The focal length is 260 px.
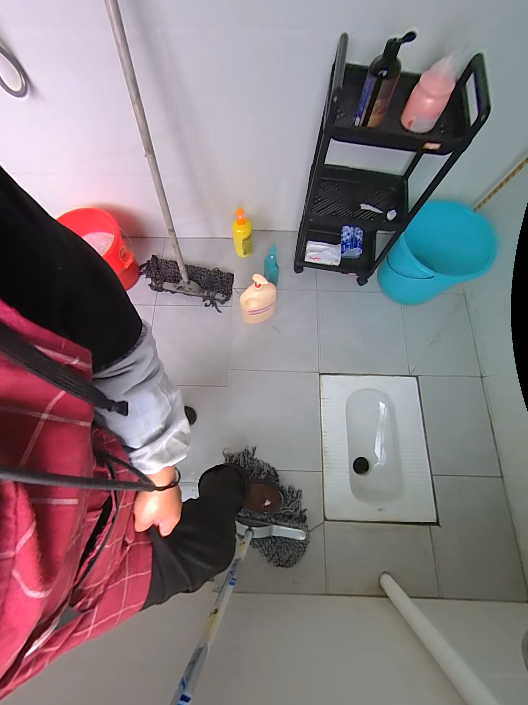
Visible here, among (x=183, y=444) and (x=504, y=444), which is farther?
(x=504, y=444)

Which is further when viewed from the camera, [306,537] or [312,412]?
[312,412]

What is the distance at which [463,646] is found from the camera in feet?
2.20

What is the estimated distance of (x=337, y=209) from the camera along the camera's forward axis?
98.7 cm

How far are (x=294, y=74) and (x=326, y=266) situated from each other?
639 millimetres

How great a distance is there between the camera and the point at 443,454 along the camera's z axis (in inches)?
40.10

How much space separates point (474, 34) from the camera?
56.2 cm

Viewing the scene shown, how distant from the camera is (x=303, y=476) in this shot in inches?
39.08

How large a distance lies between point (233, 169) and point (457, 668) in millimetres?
1632

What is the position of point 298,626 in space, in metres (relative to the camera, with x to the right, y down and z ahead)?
(0.098, 0.790, 0.742)

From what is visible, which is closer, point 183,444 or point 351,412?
point 183,444

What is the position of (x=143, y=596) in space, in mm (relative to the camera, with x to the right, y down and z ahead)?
(-171, 346, 365)

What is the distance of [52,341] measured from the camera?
0.12 meters

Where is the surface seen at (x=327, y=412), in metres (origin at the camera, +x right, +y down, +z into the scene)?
(0.262, 0.249, 1.066)

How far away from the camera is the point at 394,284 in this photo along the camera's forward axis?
1161 mm

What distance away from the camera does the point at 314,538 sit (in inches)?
36.42

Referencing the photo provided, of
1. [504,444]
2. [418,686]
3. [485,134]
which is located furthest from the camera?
[504,444]

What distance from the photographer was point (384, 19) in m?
0.57

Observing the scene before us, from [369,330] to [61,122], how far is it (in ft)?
4.57

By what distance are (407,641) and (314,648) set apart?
0.24 meters

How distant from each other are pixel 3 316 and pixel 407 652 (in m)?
1.05

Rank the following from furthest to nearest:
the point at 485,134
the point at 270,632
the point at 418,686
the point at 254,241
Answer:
the point at 254,241 → the point at 485,134 → the point at 270,632 → the point at 418,686

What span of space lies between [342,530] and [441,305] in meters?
1.03
